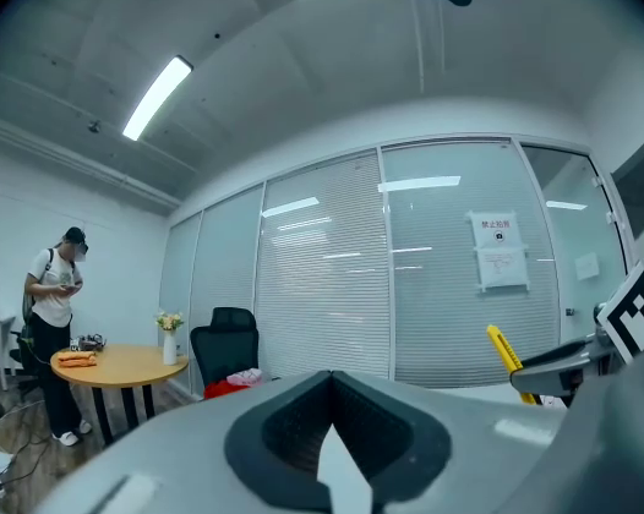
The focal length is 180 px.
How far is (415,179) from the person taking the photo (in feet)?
3.777

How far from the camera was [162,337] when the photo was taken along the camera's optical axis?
6.651 ft

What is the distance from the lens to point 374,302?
105.4cm

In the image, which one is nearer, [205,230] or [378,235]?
[378,235]

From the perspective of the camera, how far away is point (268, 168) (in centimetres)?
177.6

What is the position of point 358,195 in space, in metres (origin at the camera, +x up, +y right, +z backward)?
(0.446, 0.255, -1.293)

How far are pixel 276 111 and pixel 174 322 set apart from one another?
2.480 m

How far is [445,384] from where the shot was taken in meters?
0.764

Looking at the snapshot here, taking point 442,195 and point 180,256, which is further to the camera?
point 180,256

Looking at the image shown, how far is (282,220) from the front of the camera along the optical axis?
4.970 ft

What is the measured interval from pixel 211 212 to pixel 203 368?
178.3cm

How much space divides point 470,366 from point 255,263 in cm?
167.2

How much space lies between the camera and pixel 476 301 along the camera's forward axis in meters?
0.823

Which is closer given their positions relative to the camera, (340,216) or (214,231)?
(340,216)

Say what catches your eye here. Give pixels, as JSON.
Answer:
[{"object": "knife", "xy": [506, 355]}]

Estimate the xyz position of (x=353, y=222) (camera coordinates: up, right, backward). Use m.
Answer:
(0.241, 0.212, -1.253)

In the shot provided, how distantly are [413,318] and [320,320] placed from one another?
1.909 ft

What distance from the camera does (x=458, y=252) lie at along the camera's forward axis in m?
0.932
